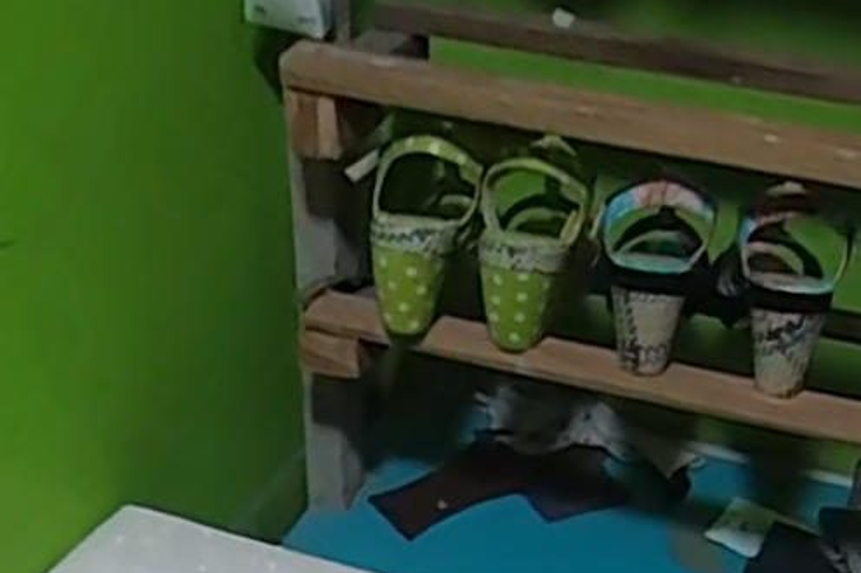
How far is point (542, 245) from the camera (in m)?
0.828
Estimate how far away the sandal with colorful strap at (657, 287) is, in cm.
85.3
